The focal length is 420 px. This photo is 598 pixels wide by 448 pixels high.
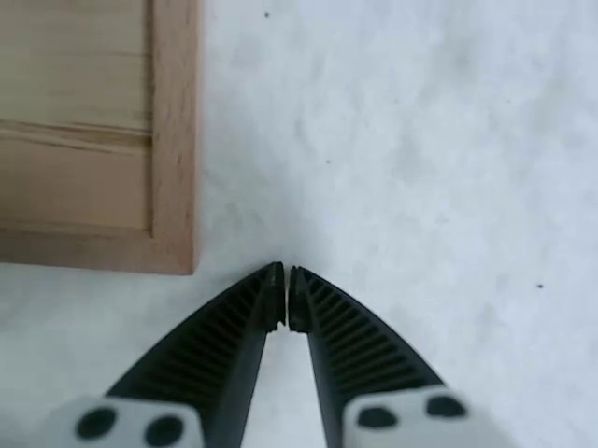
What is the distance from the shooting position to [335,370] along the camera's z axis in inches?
3.37

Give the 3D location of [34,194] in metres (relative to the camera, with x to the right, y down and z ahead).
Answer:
(-0.072, -0.008, 0.110)

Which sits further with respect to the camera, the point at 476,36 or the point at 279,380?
the point at 279,380

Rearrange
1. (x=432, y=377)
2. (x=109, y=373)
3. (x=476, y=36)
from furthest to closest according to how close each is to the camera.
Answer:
(x=109, y=373)
(x=476, y=36)
(x=432, y=377)

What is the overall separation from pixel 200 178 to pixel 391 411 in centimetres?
7.3

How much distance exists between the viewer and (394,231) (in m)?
0.117

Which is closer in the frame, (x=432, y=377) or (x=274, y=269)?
(x=432, y=377)

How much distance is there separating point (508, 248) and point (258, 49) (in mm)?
86

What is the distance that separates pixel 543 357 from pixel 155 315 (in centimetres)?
11.6

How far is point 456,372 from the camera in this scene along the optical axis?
0.129 meters

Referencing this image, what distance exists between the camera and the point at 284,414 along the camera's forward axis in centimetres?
13.1

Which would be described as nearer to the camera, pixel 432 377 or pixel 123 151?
pixel 432 377

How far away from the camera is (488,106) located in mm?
109

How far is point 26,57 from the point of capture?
102 mm

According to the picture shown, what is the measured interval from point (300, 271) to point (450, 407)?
0.052 metres

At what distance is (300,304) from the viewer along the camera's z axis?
110 millimetres

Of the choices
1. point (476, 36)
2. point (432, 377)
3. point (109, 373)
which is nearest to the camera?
point (432, 377)

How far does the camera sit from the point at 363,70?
0.348ft

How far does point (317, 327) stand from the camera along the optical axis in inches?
3.86

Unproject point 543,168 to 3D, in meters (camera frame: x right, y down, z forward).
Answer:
(0.063, -0.015, 0.114)

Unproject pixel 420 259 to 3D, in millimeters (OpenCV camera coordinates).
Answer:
(32, 10, 119)

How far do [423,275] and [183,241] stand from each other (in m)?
0.067

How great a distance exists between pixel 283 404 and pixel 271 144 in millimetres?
79
